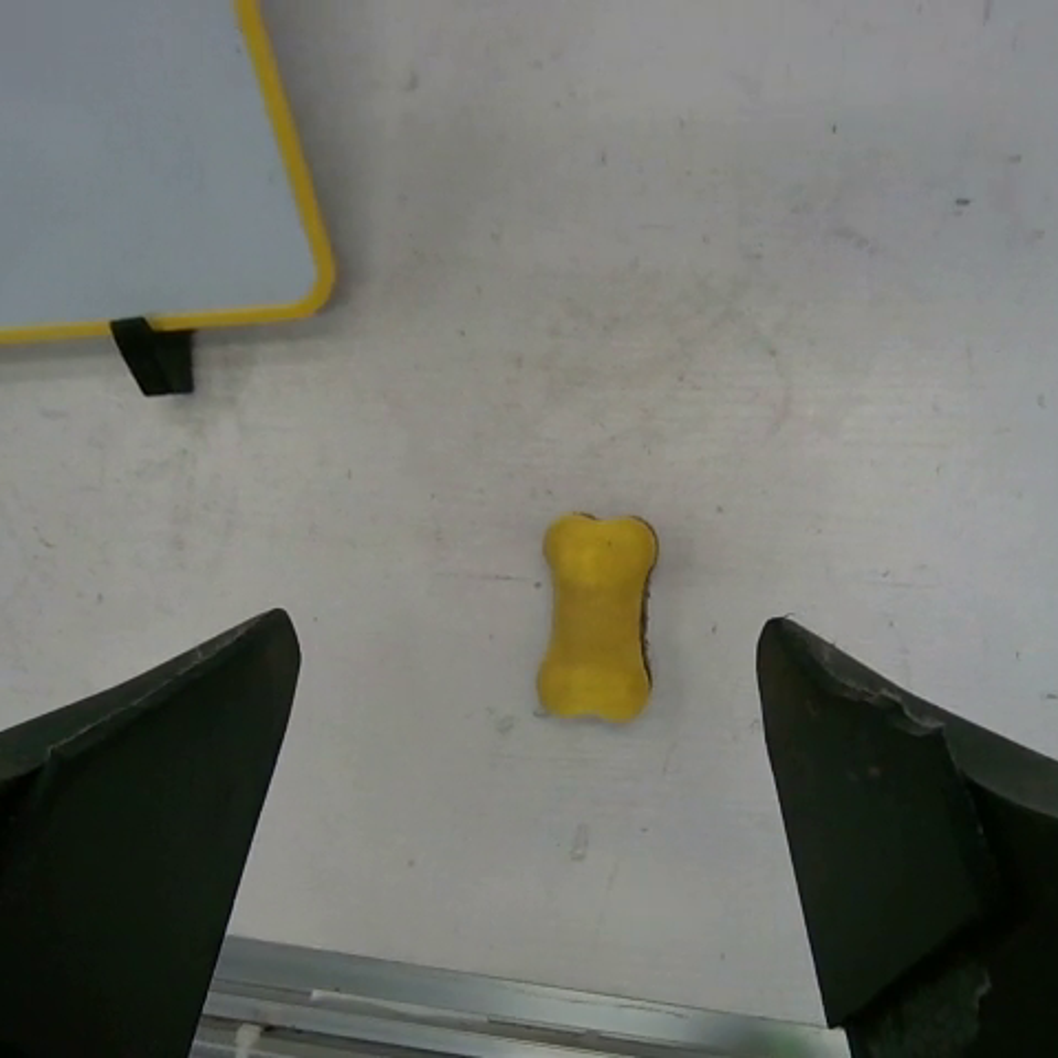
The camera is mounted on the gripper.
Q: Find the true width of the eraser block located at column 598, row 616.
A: roughly 3.3 cm
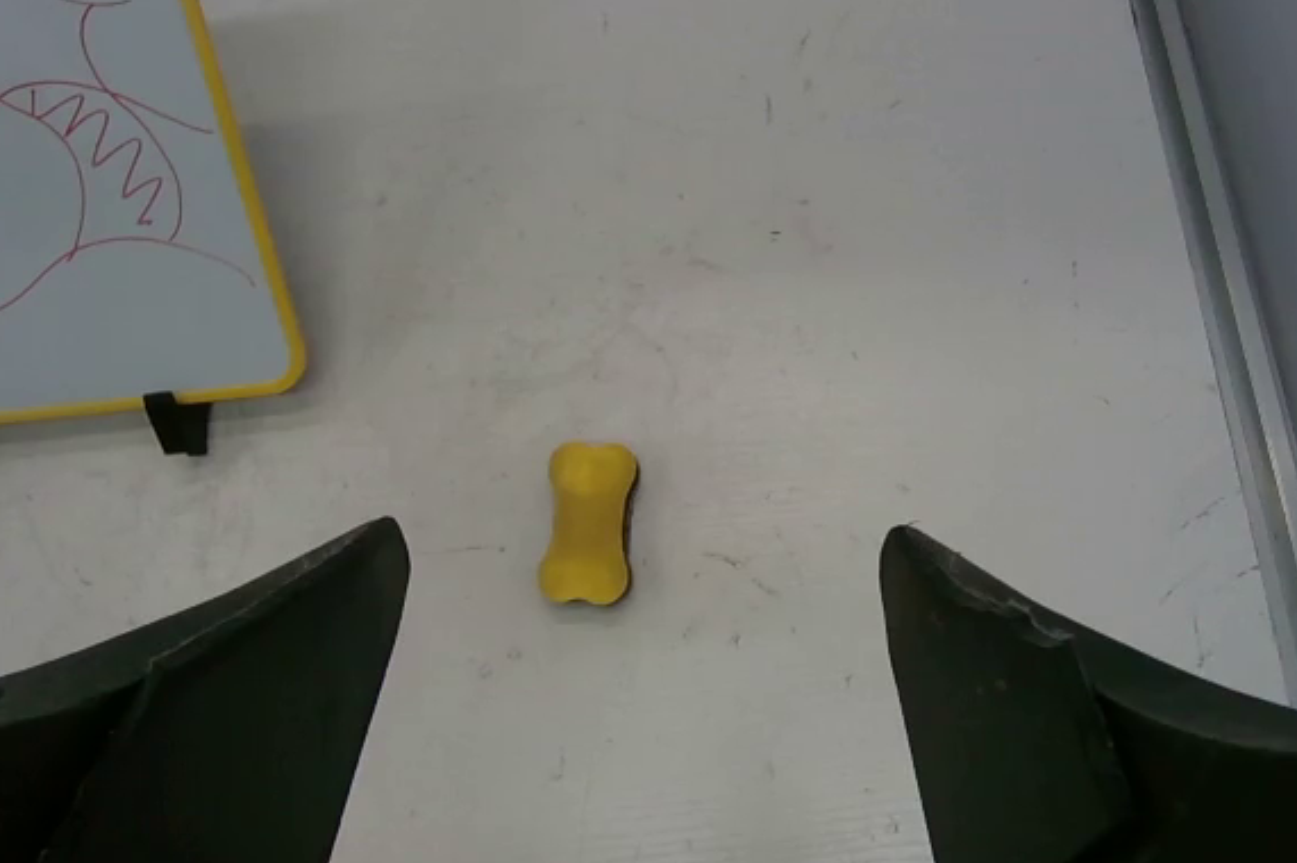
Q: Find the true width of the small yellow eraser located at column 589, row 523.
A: roughly 3.4 cm
